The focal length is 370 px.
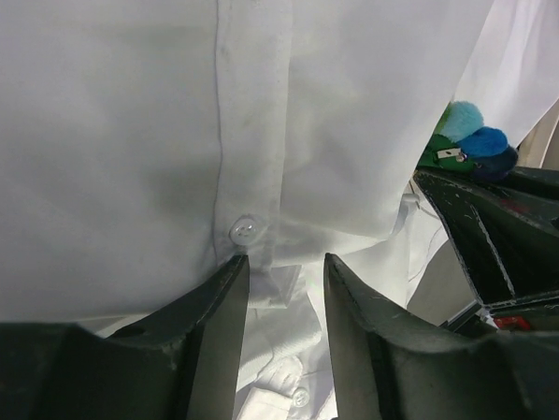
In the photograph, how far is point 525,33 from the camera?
0.854ft

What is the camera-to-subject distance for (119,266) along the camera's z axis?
0.354ft

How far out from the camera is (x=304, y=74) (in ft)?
0.428

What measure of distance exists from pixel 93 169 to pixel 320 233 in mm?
93

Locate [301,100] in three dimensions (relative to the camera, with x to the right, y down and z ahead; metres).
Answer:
(0.008, -0.040, 0.134)

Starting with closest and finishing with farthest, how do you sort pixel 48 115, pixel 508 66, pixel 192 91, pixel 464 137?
pixel 48 115 → pixel 192 91 → pixel 464 137 → pixel 508 66

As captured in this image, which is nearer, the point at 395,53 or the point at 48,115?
the point at 48,115

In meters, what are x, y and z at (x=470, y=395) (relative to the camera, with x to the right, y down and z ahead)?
(0.019, 0.019, 0.036)

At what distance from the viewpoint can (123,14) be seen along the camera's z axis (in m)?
0.087

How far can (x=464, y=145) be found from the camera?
0.168 meters

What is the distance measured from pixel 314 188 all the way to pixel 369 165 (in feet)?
0.088

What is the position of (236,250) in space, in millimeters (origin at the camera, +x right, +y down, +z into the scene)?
(-16, 15, 135)

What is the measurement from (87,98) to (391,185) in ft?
0.396

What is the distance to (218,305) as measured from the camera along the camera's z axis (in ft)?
0.305

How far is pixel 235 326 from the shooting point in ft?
0.384

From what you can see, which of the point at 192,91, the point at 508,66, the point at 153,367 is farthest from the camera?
the point at 508,66

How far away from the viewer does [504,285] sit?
0.580ft

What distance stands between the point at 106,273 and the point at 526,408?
0.104 metres

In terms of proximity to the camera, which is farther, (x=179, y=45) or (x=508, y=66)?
(x=508, y=66)

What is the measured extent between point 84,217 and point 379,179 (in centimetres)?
11.2

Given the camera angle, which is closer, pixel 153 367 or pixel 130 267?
pixel 153 367

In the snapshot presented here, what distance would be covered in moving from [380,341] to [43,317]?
9.1 centimetres

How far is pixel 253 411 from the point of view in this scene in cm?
18.3
